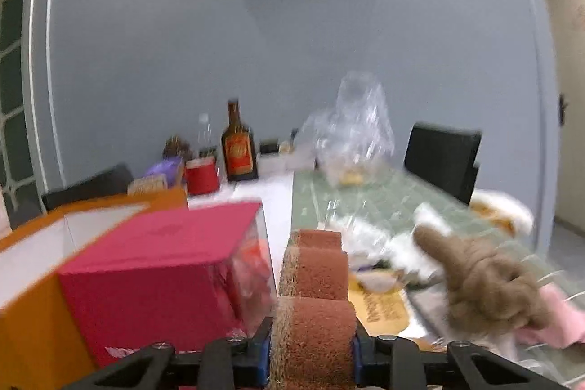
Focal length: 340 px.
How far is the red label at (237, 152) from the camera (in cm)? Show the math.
Actual size ~ 11.8 cm
Edge pixels: (235, 134), (241, 174)
Size in pixels = sqrt((241 - 235)**2 + (174 - 134)**2) = 40 px
Depth = focal length * actual size / size in pixels = 340 * 11.8 / 40 = 100.3 cm
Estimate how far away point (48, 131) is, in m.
0.979
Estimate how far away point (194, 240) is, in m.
0.183
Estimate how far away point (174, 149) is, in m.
0.997
